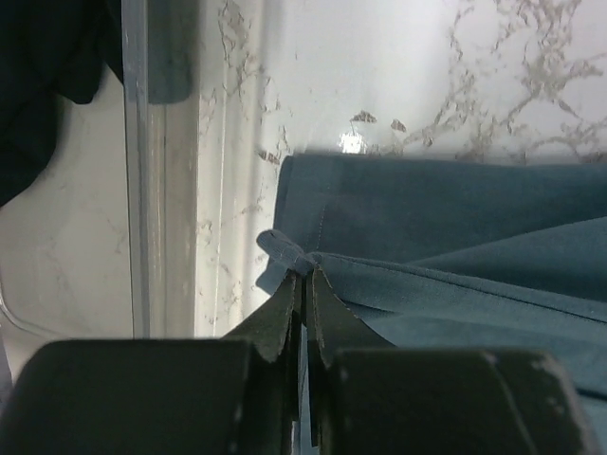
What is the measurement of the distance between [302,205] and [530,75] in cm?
13.8

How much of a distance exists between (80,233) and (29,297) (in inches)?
4.03

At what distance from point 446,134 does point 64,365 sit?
0.676ft

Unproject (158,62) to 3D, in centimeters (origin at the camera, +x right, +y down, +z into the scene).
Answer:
(-8.6, -9.6, 21.2)

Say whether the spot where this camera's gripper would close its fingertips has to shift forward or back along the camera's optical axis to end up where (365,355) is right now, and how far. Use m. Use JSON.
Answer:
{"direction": "back", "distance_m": 0.116}

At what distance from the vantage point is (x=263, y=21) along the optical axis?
0.216 metres

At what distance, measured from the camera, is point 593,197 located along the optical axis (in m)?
0.184

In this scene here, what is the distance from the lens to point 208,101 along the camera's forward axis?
23.9cm

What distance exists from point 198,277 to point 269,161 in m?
0.106

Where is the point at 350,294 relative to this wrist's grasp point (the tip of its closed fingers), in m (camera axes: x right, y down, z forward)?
(0.020, 0.010, 0.015)

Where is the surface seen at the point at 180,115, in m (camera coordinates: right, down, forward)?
(-0.084, -0.075, 0.244)

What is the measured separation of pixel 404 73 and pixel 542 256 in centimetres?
11.7

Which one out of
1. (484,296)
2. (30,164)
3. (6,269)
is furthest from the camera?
(6,269)

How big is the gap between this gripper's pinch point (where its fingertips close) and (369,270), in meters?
0.030

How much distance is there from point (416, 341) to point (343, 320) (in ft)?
0.440

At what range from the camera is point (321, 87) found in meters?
0.216

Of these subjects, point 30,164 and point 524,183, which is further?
point 30,164

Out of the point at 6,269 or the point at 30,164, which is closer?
the point at 30,164

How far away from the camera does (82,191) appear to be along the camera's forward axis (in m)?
0.288

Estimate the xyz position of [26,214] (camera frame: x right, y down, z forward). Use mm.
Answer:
(-241, -12, 314)

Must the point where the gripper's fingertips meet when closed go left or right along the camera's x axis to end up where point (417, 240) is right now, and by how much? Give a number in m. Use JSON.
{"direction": "right", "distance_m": 0.064}

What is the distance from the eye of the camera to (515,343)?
0.197 m

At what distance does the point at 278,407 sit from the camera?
5.3 cm

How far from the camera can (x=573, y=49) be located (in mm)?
176

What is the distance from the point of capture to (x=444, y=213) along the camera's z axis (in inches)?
8.18

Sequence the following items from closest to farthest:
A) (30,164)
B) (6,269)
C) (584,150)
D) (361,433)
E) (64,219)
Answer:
(361,433)
(584,150)
(30,164)
(64,219)
(6,269)

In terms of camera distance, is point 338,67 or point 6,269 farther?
point 6,269
